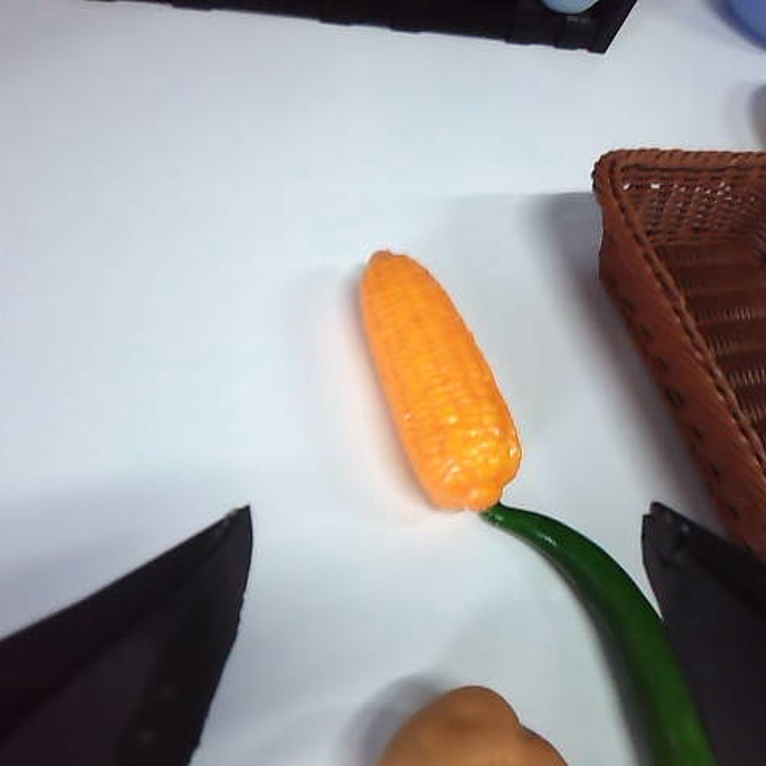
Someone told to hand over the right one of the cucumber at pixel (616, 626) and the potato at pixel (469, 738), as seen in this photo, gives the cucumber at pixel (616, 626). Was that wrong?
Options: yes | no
no
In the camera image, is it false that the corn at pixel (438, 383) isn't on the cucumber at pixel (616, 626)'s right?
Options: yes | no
no
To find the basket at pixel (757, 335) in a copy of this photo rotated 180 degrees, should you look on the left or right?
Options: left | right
left
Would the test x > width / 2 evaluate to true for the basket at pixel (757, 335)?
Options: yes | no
yes
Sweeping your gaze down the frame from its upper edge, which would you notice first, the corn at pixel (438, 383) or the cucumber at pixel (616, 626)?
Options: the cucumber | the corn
the corn
